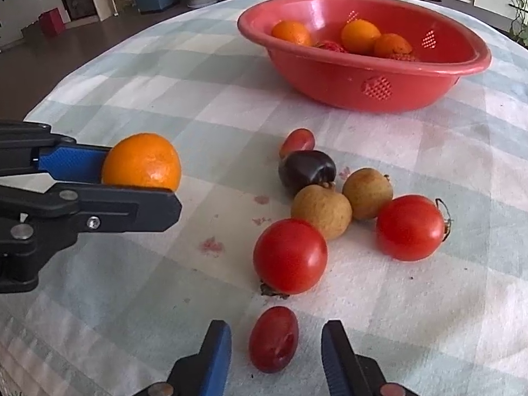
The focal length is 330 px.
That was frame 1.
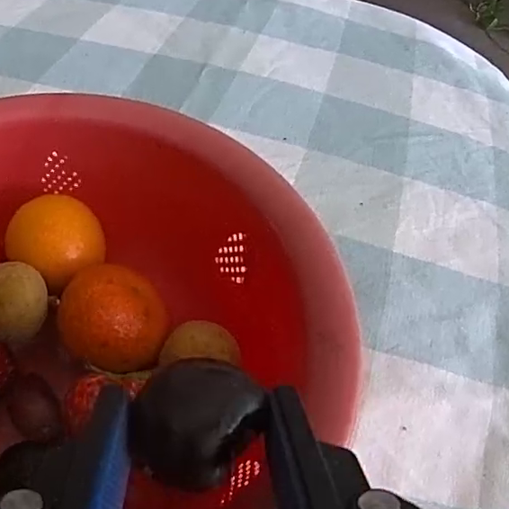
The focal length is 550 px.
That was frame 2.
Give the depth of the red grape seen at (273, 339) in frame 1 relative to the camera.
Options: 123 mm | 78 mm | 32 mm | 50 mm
123 mm
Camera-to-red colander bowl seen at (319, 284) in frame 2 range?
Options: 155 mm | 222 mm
155 mm
